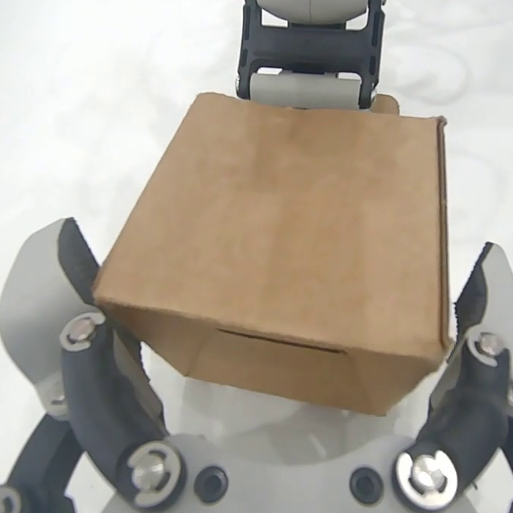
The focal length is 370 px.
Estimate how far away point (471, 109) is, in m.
0.24
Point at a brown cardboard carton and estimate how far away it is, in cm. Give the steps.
Pixel: (294, 185)
Edges: (135, 206), (447, 270)
Size in pixels = √((447 − 135)² + (270 − 206)²) = 318 px
True size ≈ 8.4 cm
Distance from the camera = focal length × true size ÷ size in pixels = 370 × 8.4 ÷ 318 = 9.8 cm
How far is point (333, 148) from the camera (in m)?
0.11
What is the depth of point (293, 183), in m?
0.10
